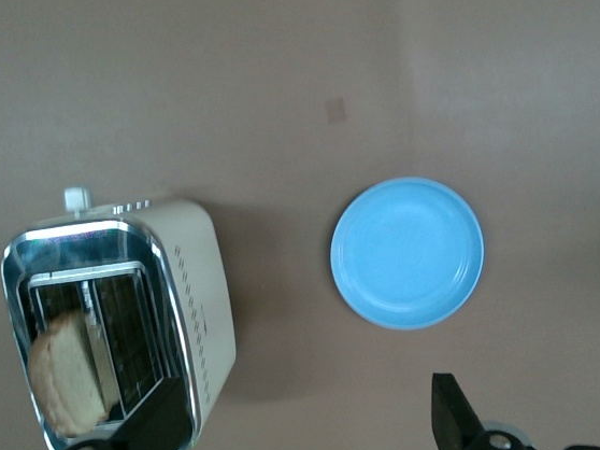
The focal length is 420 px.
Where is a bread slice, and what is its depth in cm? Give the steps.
Pixel: (62, 378)
Opposite edges: (49, 325), (82, 433)
Span in pixels = √((82 − 49)² + (433 − 325)²) = 113 px
True span ≈ 9.7 cm
Distance = focal length × true span / span in pixels = 420 × 9.7 / 113 = 36.1 cm
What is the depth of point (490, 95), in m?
0.532
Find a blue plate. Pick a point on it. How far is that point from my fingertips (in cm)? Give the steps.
Where the fingertips would meet: at (311, 384), depth ≈ 16.4 cm
Blue plate: at (406, 251), depth ≈ 55.3 cm
Ahead = object depth − fingertip depth = 55.3 − 16.4 = 38.9 cm
Right of the fingertips ≈ 10.2 cm
Down from the fingertips ≈ -2.9 cm
Distance = √(ahead² + right² + down²) = √(38.9² + 10.2² + (-2.9)²) = 40.3 cm
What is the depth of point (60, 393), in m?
0.343
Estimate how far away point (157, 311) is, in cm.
37.9
